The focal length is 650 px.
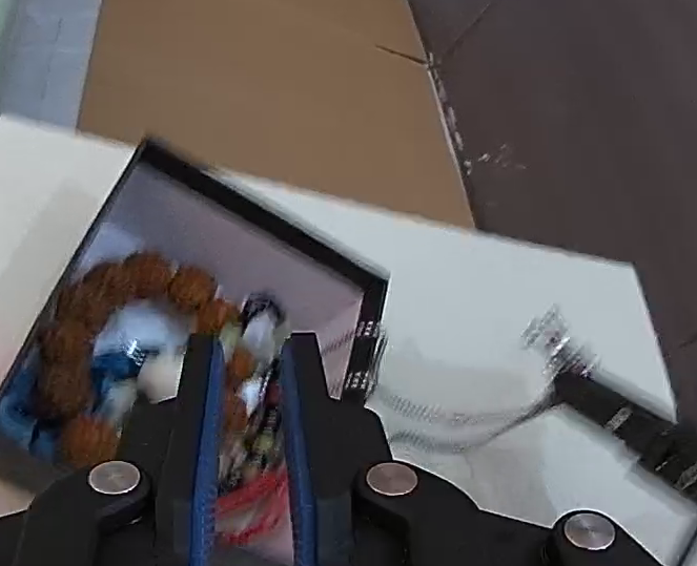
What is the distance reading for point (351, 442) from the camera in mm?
94

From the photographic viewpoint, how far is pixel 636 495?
0.354 metres

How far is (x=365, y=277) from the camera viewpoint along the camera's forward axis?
9.27 inches

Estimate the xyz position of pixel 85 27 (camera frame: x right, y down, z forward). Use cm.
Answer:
(-37.9, -36.8, 83.3)

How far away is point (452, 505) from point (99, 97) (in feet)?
2.771

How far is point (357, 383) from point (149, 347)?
2.86 inches

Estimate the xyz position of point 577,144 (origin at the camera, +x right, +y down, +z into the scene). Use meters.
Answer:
(0.356, -0.200, 0.935)

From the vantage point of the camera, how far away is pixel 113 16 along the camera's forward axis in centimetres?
87.2

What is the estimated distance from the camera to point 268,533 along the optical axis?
0.639 feet

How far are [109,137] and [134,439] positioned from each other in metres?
0.774

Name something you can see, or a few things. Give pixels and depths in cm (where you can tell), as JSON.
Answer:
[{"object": "black box", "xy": [353, 270], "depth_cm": 23.4}, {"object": "brown bead bracelet", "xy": [127, 296]}, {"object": "white table", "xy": [516, 286], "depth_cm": 37.3}, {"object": "silver pendant", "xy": [553, 333]}]

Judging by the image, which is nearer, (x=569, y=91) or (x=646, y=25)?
(x=646, y=25)

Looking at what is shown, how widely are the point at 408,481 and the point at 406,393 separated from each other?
21.4 cm

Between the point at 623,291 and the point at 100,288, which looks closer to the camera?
the point at 100,288

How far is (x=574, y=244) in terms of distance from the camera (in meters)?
0.924

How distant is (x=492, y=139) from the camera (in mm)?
1101

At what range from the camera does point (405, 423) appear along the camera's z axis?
286 mm

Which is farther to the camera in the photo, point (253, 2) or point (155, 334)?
point (253, 2)
